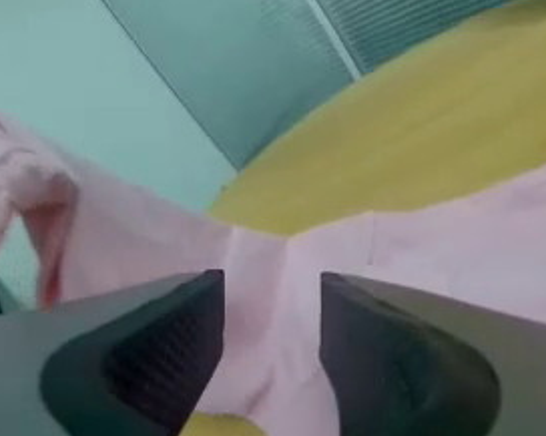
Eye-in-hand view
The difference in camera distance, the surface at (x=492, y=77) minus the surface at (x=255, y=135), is -129.3 centimetres.
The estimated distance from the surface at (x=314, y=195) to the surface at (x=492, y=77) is 23.1 centimetres.
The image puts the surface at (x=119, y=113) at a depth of 146.5 centimetres.
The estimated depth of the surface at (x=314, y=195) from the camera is 31.9 centimetres.
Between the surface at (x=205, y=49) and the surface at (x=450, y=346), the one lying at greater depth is the surface at (x=205, y=49).
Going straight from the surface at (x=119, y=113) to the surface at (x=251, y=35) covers 89.2 centimetres.
